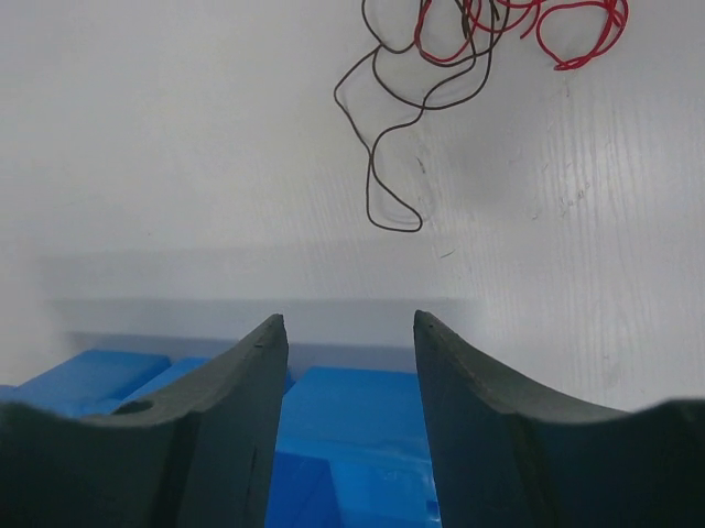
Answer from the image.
Report the depth value at the blue tray at x=364, y=440. Tell me briefly.
0.281 m, roughly.
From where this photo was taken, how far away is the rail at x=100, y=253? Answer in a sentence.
I don't see a rail.
Which of the spot at pixel x=365, y=31 and the spot at pixel x=649, y=24 is at the front, depth-wise? Answer in a sentence.
The spot at pixel x=649, y=24 is nearer the lens.
From this vantage point, how far off is the spot at pixel x=342, y=425? Answer in a sentence.
I'd estimate 0.302 m.
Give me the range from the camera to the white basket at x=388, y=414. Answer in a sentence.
This image doesn't seem to have a white basket in it.
